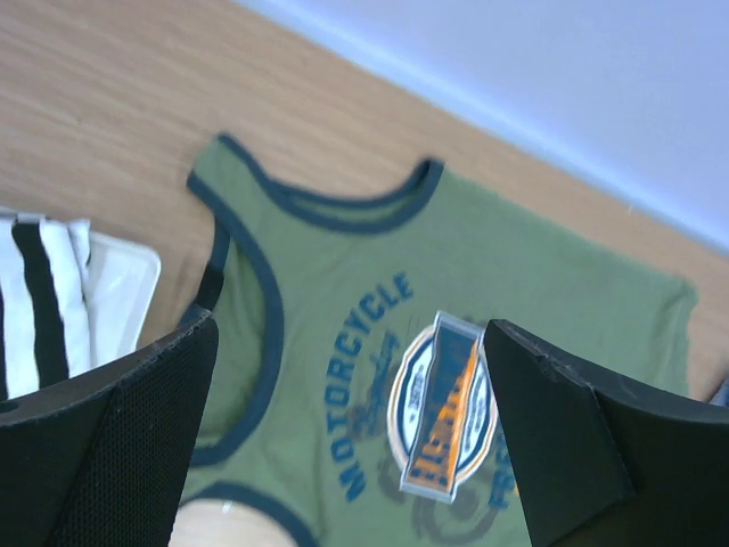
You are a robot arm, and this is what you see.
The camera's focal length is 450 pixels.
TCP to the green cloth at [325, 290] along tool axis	19.3 cm
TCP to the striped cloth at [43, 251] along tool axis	13.8 cm
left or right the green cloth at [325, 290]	Left
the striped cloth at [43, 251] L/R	Left
